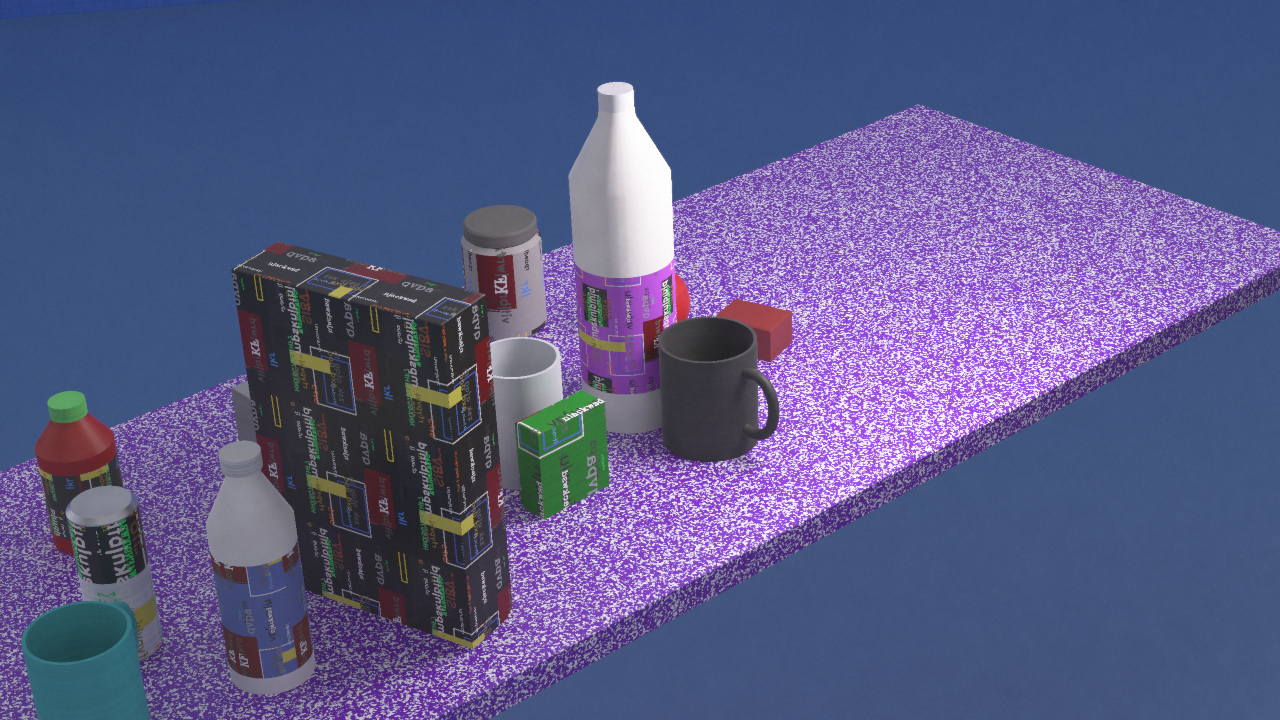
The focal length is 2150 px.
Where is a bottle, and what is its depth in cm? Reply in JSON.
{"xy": [258, 577], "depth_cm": 155.8}
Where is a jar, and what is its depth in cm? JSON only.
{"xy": [506, 268], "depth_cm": 203.6}
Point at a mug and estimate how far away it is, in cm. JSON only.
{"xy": [712, 391], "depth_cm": 183.7}
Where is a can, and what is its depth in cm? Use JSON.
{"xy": [115, 557], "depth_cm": 159.7}
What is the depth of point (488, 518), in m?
1.622
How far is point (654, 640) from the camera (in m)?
2.821
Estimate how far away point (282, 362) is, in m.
1.619
